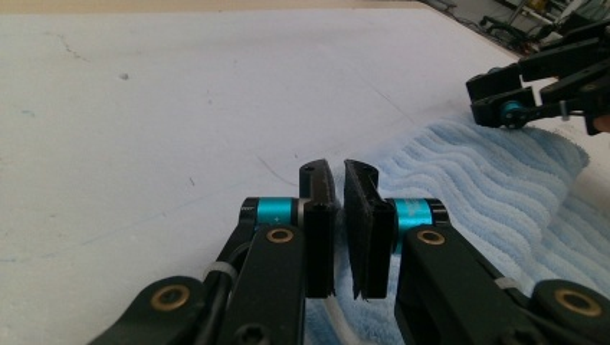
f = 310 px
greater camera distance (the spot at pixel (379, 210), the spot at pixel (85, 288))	The spot at pixel (85, 288).
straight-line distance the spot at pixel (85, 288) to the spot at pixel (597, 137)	48.1 cm.
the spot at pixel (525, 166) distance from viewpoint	22.7 cm.
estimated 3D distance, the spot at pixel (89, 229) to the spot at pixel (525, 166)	27.3 cm.
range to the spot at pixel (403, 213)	8.0 cm.
